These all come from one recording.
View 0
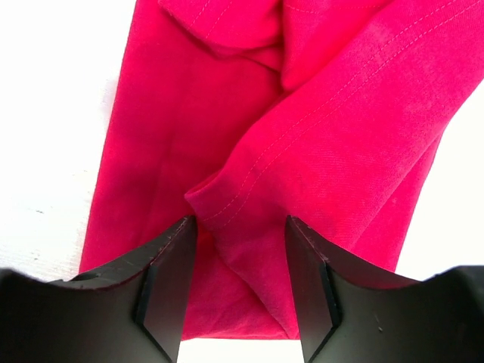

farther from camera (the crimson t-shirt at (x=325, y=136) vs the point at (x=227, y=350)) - the point at (x=227, y=350)
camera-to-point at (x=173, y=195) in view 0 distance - 15.6 cm
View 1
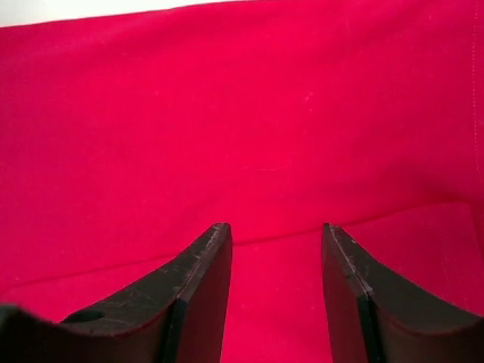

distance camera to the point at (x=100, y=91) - 29.4 cm
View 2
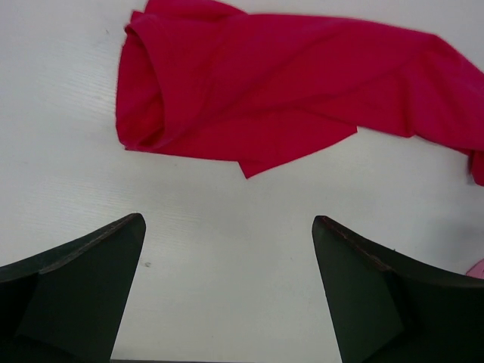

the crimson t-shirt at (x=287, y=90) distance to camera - 35.5 cm
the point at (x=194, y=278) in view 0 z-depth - 15.7 cm
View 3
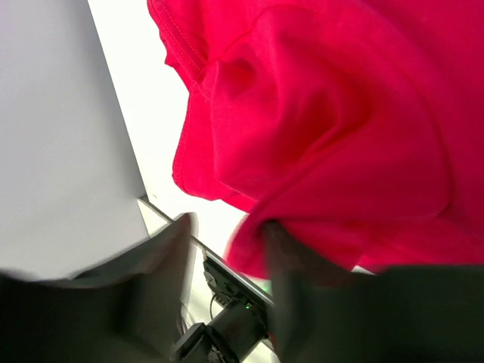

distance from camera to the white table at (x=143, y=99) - 35.3 cm
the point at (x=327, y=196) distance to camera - 13.2 cm
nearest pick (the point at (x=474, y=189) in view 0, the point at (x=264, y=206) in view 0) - the point at (x=264, y=206) in view 0
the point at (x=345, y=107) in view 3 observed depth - 13.7 cm
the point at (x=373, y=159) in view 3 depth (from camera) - 13.0 cm
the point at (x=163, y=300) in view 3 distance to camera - 8.6 cm
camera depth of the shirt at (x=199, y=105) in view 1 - 27.7 cm
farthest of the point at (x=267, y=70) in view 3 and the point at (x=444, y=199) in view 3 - the point at (x=267, y=70) in view 3
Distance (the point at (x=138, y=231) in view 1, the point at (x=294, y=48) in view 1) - 14.9 cm
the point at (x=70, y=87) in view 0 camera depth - 13.1 cm
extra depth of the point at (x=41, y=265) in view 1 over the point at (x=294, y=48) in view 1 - 5.1 cm
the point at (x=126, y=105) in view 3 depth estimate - 39.9 cm
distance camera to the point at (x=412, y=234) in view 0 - 23.3 cm
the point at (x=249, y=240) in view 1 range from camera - 27.2 cm
